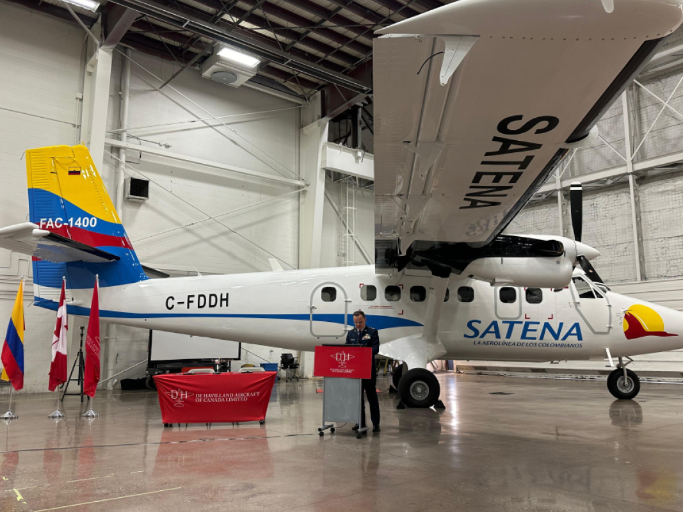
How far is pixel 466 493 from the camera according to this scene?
375cm

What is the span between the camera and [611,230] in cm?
1793

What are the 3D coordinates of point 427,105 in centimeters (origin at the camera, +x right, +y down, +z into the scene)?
(71, -123, 410)

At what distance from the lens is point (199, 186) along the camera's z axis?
17.7m

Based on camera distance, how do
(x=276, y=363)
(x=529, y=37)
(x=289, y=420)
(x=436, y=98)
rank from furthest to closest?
(x=276, y=363)
(x=289, y=420)
(x=436, y=98)
(x=529, y=37)

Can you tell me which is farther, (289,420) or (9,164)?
(9,164)

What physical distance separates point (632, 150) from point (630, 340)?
998 centimetres

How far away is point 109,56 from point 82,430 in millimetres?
11943

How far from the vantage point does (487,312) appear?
33.7 feet

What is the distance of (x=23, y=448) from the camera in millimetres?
5762

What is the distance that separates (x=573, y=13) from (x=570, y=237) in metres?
16.6

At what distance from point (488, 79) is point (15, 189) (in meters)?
14.6

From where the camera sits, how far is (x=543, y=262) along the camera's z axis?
8.59 metres

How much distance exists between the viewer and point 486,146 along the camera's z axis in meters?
4.81

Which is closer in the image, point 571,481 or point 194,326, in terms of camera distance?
point 571,481

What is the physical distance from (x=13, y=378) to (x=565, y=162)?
18961mm

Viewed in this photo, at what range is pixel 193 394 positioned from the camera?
293 inches

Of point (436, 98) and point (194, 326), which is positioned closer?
point (436, 98)

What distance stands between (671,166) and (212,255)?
15923 millimetres

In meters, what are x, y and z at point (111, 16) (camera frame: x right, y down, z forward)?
(-6.70, -6.98, 14.79)

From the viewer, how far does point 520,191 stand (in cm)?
590

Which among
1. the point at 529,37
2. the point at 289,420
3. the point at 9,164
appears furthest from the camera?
the point at 9,164

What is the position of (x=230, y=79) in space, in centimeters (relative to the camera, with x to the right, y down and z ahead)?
(-371, -590, 1683)
